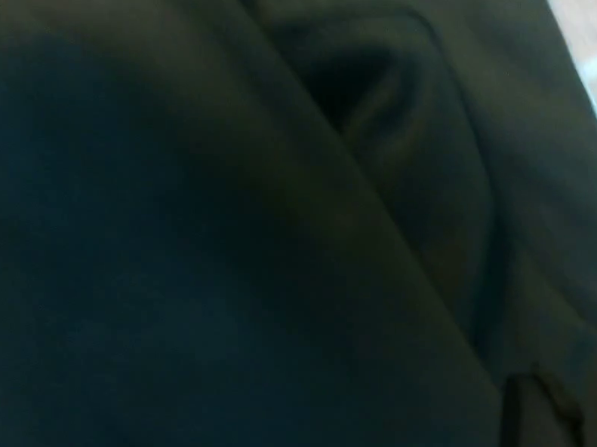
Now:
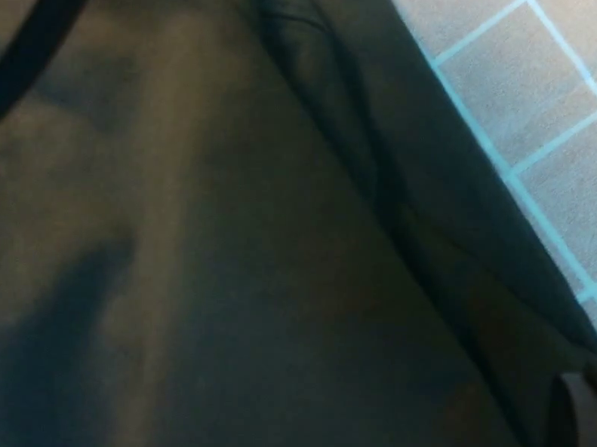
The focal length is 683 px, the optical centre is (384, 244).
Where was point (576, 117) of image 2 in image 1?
out of view
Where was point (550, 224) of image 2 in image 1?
out of view
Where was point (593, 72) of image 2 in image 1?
out of view
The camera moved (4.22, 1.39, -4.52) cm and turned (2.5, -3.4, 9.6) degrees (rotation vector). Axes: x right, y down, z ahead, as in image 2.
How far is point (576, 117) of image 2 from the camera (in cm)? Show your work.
Match in image 1: out of view, so can't triangulate
Depth by eye ≈ 23.2 cm
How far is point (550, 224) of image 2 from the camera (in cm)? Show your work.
Match in image 1: out of view, so can't triangulate
Depth by eye ≈ 23.2 cm
